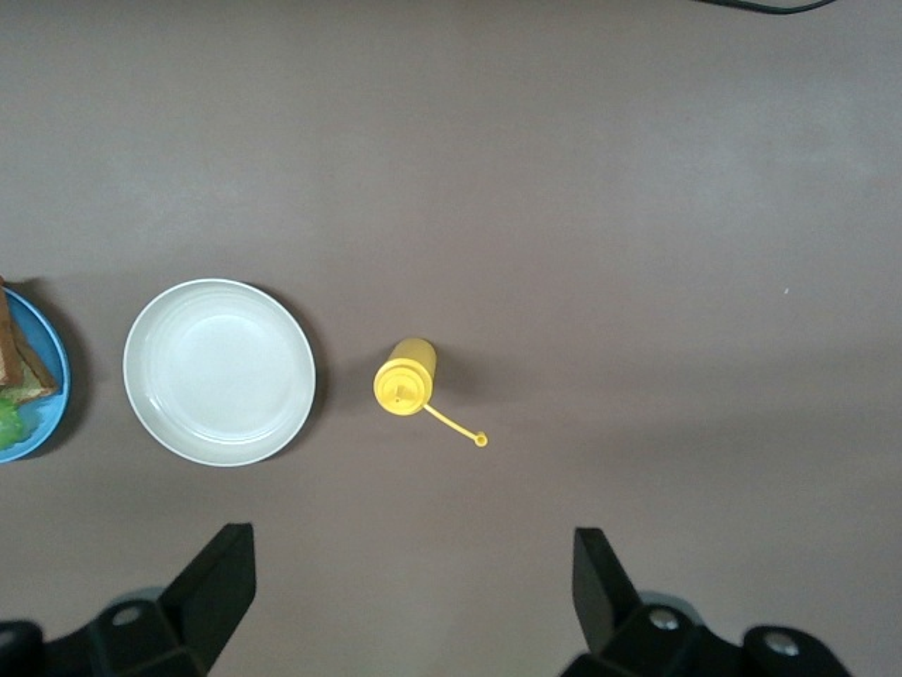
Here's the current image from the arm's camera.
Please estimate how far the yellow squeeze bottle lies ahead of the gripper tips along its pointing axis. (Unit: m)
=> ~0.278 m
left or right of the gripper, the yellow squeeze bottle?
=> left
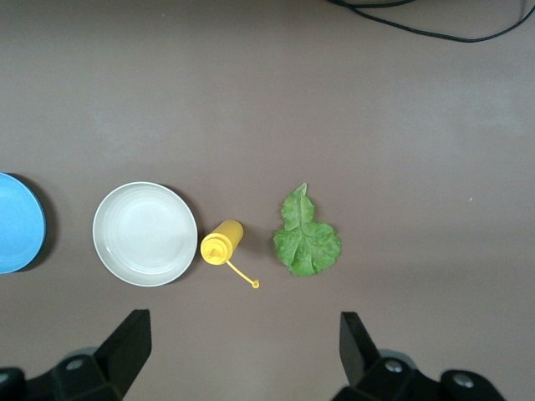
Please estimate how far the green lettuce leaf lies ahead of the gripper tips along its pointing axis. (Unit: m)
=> ~0.420 m
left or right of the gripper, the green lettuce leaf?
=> right
